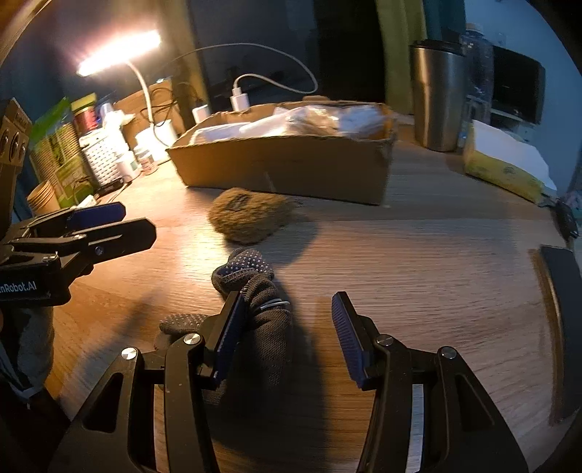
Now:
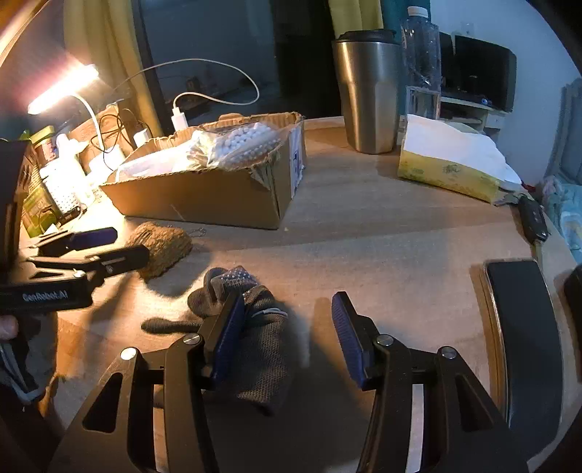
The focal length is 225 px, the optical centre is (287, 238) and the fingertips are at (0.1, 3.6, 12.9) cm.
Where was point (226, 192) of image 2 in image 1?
[344, 162]
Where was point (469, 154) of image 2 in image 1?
[522, 160]
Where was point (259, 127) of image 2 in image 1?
[370, 109]
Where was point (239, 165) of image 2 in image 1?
[366, 138]
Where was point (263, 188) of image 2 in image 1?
[384, 163]
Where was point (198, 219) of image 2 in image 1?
[291, 190]
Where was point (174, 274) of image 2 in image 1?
[276, 242]
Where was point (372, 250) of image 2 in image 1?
[463, 229]
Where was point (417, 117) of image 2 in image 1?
[480, 123]
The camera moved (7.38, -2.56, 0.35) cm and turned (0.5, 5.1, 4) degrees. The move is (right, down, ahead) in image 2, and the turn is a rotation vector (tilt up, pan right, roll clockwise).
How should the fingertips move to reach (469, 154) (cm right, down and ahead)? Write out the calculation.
Same point in image 1: (522, 160)
Lens distortion: too large to triangulate
Depth by eye ≈ 15.6 cm
Right of the camera ≈ 18.0 cm
Down from the camera ≈ -8.3 cm
Offset = (right, down, depth) − fingertips = (18.0, -8.3, 15.6) − (0.1, 3.6, 12.9) = (17.9, -11.9, 2.7) cm
Would closing now pinch that exact spot? no
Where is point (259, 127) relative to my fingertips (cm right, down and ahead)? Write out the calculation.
Same point in image 1: (370, 109)
Lens distortion: too large to triangulate
Depth by eye ≈ 16.9 cm
Right of the camera ≈ -2.3 cm
Down from the camera ≈ -9.2 cm
Offset = (right, down, depth) − fingertips = (-2.3, -9.2, 16.9) − (0.1, 3.6, 12.9) = (-2.4, -12.8, 4.0) cm
Would closing now pinch that exact spot? no
